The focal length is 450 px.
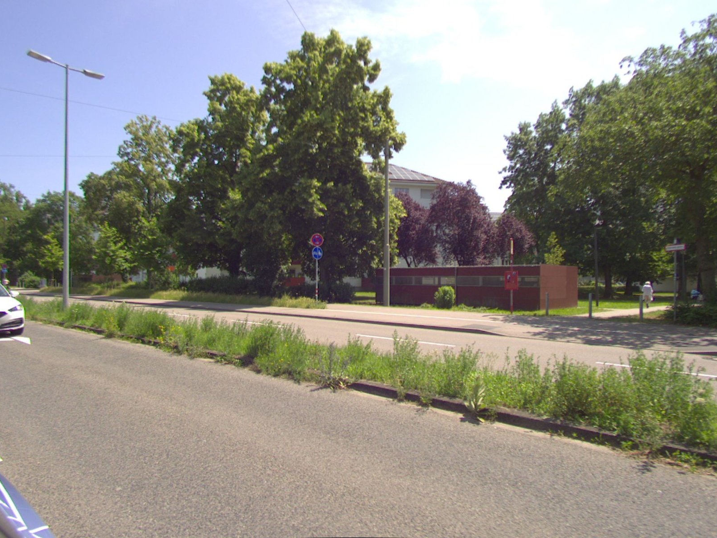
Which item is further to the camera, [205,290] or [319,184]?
[205,290]

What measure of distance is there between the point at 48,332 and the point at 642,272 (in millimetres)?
60194

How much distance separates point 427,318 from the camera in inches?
694

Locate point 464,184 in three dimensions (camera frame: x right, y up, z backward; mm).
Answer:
(8712, 6728, -36732)

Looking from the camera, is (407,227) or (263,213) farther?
(407,227)

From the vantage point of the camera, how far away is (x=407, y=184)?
58.8 meters

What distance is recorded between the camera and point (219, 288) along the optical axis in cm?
3410

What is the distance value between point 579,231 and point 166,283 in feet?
138

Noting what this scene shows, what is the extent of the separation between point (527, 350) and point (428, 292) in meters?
16.4

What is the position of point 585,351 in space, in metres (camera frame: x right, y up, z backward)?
(5.07, -1.80, -10.03)

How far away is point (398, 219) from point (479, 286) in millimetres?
8147

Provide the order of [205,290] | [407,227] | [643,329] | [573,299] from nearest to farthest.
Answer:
[643,329] → [573,299] → [205,290] → [407,227]

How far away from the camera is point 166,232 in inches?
1491

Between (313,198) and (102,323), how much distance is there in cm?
1419

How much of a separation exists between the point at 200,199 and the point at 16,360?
102 ft

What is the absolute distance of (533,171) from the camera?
50.5m

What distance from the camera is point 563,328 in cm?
1415

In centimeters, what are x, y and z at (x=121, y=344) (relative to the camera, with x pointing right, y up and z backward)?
(-525, -162, -988)

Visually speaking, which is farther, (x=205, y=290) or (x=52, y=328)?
(x=205, y=290)

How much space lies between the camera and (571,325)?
49.2 feet

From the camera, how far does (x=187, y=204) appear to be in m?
37.8

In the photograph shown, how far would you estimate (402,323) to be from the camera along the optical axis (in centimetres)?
1569

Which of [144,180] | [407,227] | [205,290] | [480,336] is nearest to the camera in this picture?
[480,336]
